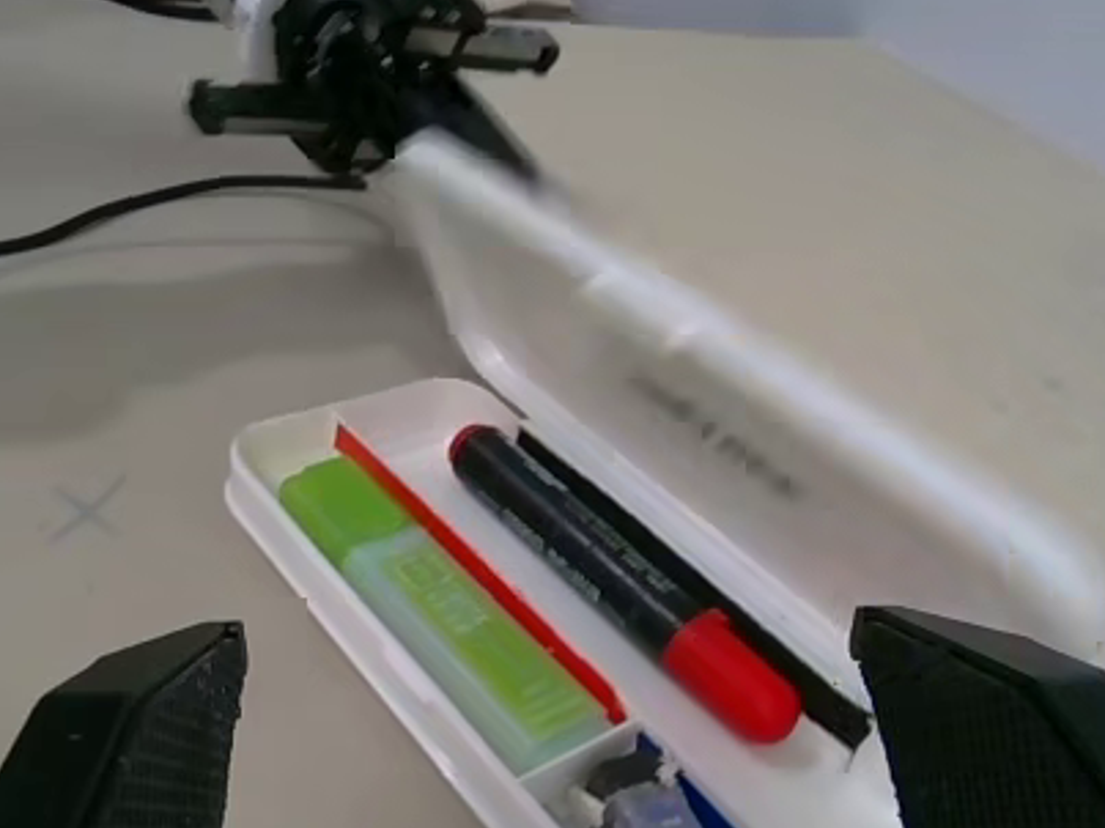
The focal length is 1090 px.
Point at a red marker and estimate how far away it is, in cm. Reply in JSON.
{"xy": [692, 637], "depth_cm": 26.5}
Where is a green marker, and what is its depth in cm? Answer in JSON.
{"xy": [527, 705], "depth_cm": 24.1}
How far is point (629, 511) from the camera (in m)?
0.30
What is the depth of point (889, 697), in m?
0.10
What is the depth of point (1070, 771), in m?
0.07
